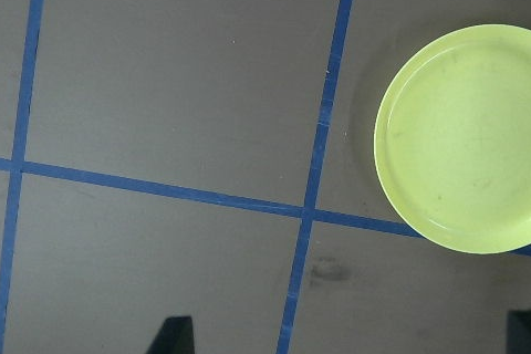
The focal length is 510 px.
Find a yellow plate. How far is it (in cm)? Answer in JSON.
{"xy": [488, 137], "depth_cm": 41.7}
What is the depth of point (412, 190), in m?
0.419
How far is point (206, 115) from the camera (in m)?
0.415
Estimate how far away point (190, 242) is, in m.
0.428
